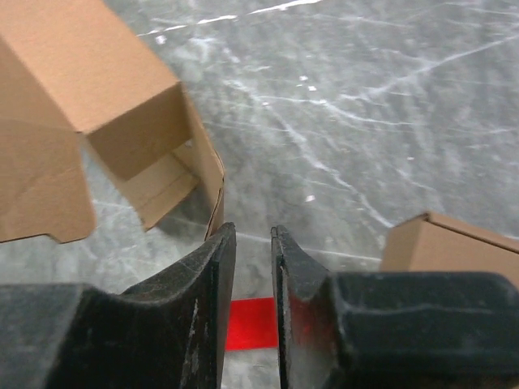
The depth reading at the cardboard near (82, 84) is 13.7 cm.
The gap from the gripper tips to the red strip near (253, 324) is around 7.7 cm.
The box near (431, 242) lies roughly 8.1 cm from the fingertips.
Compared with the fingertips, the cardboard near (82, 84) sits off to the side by 7.7 cm to the left.
